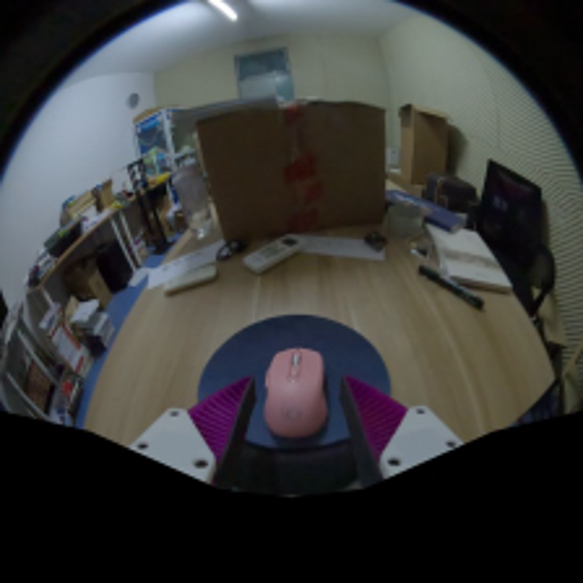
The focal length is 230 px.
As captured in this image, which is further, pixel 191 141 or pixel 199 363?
pixel 191 141

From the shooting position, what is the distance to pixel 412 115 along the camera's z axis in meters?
1.299

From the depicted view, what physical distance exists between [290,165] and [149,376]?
1.542 feet

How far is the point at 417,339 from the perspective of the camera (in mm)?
272

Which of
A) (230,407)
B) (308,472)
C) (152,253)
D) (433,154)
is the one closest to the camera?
(230,407)

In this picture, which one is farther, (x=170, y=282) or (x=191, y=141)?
(x=191, y=141)

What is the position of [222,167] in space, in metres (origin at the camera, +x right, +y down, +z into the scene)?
(-0.146, -0.259, 0.414)

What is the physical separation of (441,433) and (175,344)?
349 millimetres

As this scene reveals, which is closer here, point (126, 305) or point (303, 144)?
point (303, 144)

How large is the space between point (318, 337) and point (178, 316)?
0.807 ft

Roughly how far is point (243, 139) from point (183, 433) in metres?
0.482

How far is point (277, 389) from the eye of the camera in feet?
0.681

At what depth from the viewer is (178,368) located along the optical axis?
11.04 inches

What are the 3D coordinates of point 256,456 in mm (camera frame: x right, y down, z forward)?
(-35, 166, 180)

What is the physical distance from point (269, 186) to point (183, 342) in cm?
35.6

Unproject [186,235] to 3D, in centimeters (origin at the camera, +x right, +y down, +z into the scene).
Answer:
(-33.6, -17.6, 65.5)

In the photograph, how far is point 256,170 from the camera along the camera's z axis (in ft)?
1.407

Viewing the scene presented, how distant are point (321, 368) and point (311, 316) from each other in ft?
0.336

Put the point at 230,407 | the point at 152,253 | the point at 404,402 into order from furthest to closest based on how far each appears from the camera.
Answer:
the point at 152,253, the point at 404,402, the point at 230,407

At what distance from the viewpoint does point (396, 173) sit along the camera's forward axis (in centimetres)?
206.7

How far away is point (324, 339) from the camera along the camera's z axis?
0.290 metres

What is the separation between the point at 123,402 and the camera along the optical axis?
0.231 m

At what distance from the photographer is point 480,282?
31.7 centimetres
